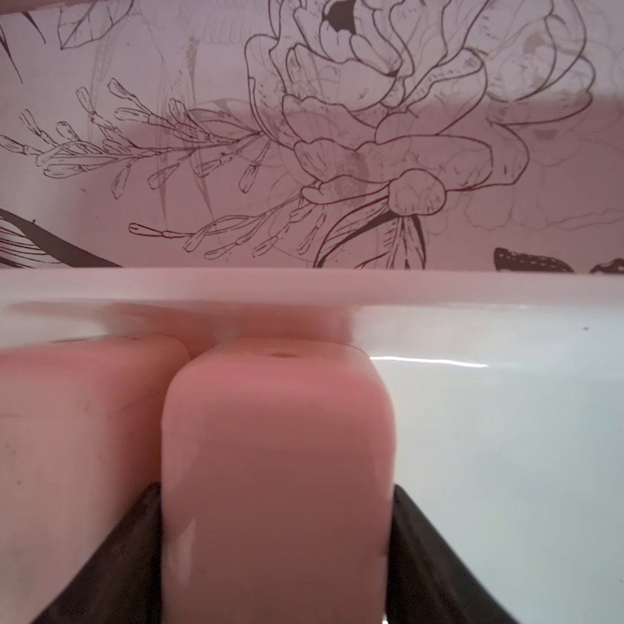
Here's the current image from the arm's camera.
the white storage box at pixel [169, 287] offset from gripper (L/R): Left 0.03 meters
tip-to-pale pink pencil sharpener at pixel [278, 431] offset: Right 0.00 meters, up 0.03 meters and back 0.01 meters
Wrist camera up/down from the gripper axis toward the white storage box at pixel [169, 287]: Up
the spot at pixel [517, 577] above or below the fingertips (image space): Below
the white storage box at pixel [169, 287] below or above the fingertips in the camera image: Above
